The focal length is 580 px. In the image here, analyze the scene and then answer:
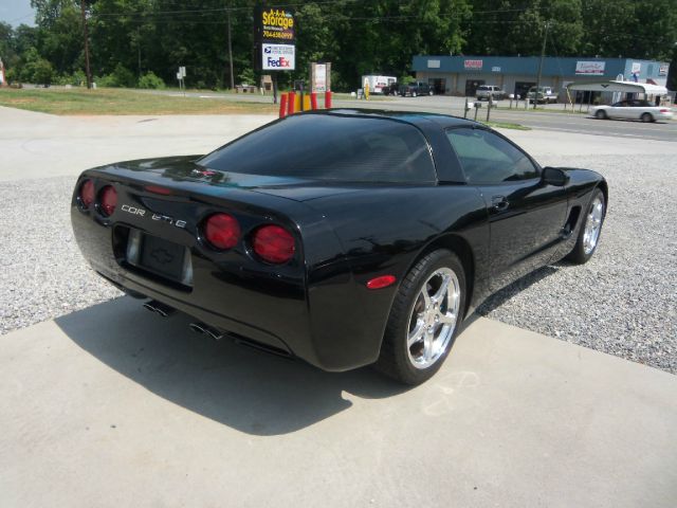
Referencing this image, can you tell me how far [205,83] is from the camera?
73.5 metres

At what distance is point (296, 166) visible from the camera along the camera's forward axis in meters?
3.02

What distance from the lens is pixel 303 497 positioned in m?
2.19

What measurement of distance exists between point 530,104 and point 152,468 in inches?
2140

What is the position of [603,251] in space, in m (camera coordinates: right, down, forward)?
(2.54, -0.03, 5.53)

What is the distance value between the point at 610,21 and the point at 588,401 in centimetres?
8901

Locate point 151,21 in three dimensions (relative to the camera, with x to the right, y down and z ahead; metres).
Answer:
(-24.73, -30.75, 76.44)

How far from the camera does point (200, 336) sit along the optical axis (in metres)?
3.46

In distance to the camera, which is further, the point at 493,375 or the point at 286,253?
the point at 493,375

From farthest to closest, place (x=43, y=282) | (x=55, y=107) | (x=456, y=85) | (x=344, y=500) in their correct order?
1. (x=456, y=85)
2. (x=55, y=107)
3. (x=43, y=282)
4. (x=344, y=500)

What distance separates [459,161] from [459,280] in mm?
720

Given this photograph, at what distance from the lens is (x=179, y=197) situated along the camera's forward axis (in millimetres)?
2576

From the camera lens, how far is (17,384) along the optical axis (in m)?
2.88

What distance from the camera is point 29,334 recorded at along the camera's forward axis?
11.2ft

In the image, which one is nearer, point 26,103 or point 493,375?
point 493,375

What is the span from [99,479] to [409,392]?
148 centimetres

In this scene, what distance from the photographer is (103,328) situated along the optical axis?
3.53 metres

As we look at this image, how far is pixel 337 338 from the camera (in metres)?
2.41

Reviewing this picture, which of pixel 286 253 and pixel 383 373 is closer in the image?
pixel 286 253

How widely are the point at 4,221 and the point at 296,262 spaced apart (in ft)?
16.1

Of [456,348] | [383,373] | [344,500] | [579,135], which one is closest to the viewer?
[344,500]

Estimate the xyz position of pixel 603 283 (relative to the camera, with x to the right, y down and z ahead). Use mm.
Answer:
(2118, 233, 4613)

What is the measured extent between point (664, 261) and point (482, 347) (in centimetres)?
277
